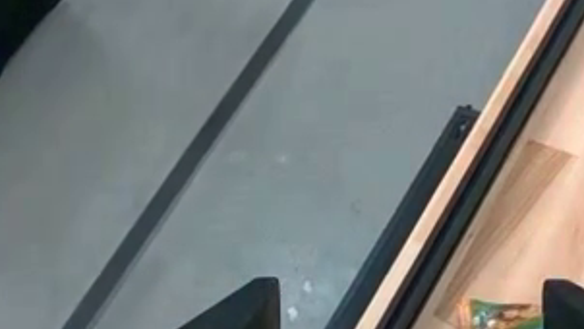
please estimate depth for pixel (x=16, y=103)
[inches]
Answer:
92.9 in
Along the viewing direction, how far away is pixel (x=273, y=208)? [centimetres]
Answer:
164.6 cm
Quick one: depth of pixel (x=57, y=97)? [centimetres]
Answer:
227.8 cm
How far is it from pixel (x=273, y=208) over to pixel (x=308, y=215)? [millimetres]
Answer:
107 mm
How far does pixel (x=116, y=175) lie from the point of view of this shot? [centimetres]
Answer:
196.4 cm
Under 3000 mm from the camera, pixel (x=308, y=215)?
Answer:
Yep
